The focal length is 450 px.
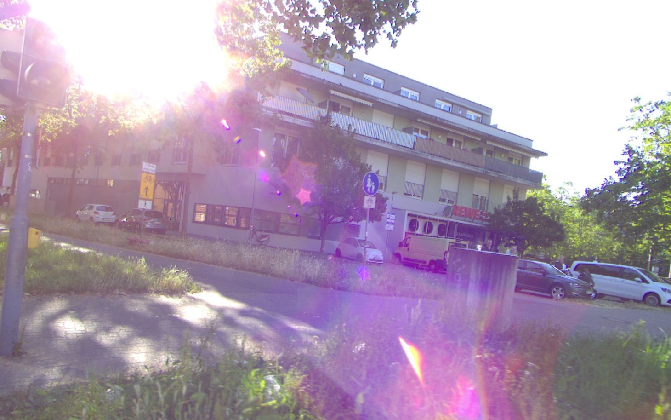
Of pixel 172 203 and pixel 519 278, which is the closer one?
pixel 519 278

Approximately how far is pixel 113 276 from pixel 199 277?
7.98 ft

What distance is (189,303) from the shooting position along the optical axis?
764 cm

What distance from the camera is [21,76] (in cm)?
397

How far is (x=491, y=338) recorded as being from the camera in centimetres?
485

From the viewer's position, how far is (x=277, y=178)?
1199 inches

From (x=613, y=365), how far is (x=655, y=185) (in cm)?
2689

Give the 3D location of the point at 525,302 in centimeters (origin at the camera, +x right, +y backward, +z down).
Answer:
(617, -1497, 291)

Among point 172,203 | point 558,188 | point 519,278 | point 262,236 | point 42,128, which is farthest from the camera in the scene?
point 558,188

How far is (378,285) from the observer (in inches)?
472

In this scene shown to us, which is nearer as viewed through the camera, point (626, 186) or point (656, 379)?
point (656, 379)

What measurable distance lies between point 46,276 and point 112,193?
126ft

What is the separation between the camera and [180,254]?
14327 millimetres

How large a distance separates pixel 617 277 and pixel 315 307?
70.0ft

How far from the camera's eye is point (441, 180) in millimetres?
38104

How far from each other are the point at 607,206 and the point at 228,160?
25.9 m

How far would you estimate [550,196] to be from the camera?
185 feet

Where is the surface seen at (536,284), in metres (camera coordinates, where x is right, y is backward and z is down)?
(8.50, -19.53, 3.08)

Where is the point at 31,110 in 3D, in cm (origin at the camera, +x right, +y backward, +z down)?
(-292, -430, -92)

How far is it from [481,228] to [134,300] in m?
36.8

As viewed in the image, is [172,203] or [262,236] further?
[172,203]

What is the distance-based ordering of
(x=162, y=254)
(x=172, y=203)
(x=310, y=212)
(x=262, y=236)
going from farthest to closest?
(x=172, y=203) → (x=310, y=212) → (x=262, y=236) → (x=162, y=254)

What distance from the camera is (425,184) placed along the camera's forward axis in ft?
122
